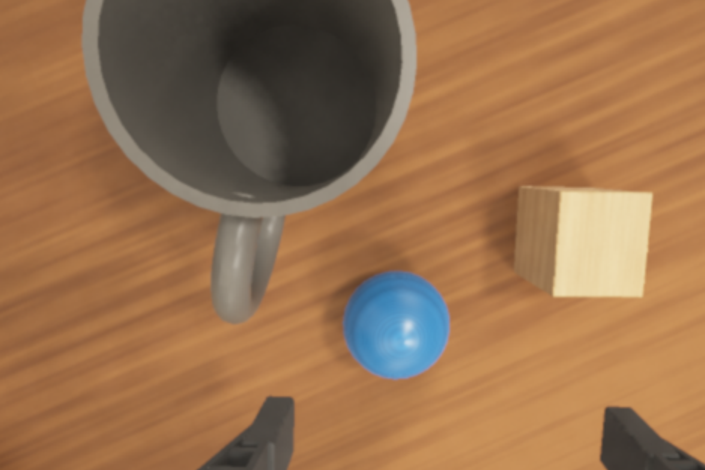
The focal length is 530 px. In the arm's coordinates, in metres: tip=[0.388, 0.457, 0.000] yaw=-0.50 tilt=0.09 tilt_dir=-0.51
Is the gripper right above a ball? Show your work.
Ball: at (396, 325)
Spot straight below the gripper: (417, 351)
Offset right in the picture ≈ -0.008 m
Offset up in the picture ≈ 0.010 m
Picture right, in the arm's axes = (cos(yaw), sin(yaw)) = (cos(-0.50), sin(-0.50)) = (0.878, -0.479)
Picture up, in the arm's axes = (-sin(yaw), cos(yaw)) = (0.479, 0.878)
Move = offset right × picture right + offset up × picture up = -0.008 × (0.878, -0.479) + 0.010 × (0.479, 0.878) = (-0.002, 0.013) m
Goal = tip + move = (0.388, 0.457) + (-0.002, 0.013) = (0.386, 0.470) m
Length of the move = √((-0.002)² + 0.013²) = 0.013 m
Lined up (within 0.02 m)? 0.013 < 0.02, so yes
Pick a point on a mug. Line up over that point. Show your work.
Mug: at (248, 60)
Spot straight below the gripper: (417, 351)
Offset right in the picture ≈ -0.064 m
Offset up in the picture ≈ 0.102 m
Picture right, in the arm's axes = (cos(yaw), sin(yaw)) = (cos(-0.50), sin(-0.50)) = (0.878, -0.479)
Picture up, in the arm's axes = (-sin(yaw), cos(yaw)) = (0.479, 0.878)
Move = offset right × picture right + offset up × picture up = -0.064 × (0.878, -0.479) + 0.102 × (0.479, 0.878) = (-0.007, 0.120) m
Goal = tip + move = (0.388, 0.457) + (-0.007, 0.120) = (0.381, 0.577) m
Length of the move = √((-0.007)² + 0.120²) = 0.120 m
Lined up before moving (within 0.02 m)? 0.120 ≥ 0.02, so no
